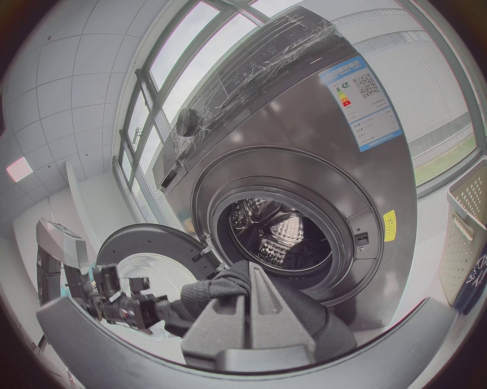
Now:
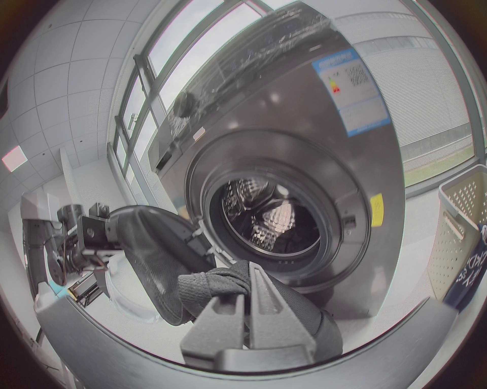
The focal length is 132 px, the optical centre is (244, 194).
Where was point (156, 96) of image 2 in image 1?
[159, 110]
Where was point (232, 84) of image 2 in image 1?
[236, 101]
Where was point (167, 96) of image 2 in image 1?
[170, 110]
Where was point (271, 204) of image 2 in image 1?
[279, 217]
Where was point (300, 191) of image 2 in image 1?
[311, 210]
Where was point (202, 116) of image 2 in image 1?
[206, 134]
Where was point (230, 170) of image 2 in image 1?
[238, 189]
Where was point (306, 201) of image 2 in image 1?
[317, 219]
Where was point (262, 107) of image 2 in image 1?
[268, 123]
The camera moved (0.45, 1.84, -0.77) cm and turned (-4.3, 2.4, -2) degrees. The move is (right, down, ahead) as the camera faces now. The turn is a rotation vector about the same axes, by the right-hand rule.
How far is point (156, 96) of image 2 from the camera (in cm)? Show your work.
In image 1: (159, 110)
Lens distortion: too large to triangulate
Depth ≈ 118.6 cm
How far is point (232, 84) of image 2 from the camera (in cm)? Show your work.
In image 1: (236, 101)
Lens distortion: too large to triangulate
Depth ≈ 16.6 cm
